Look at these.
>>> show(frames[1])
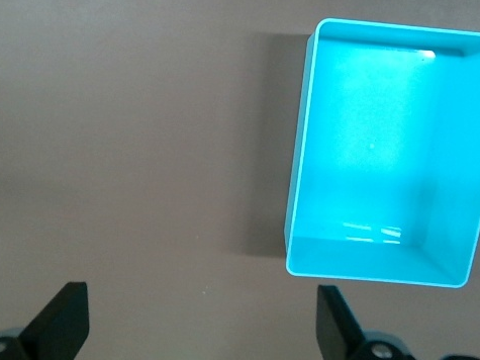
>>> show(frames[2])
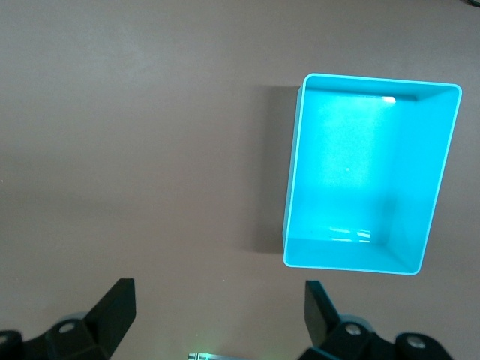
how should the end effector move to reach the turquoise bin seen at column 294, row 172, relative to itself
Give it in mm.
Should be 99 millimeters right, 37 millimeters up and 310 millimeters forward.
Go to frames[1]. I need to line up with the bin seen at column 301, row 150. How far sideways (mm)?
Approximately 99 millimeters right.
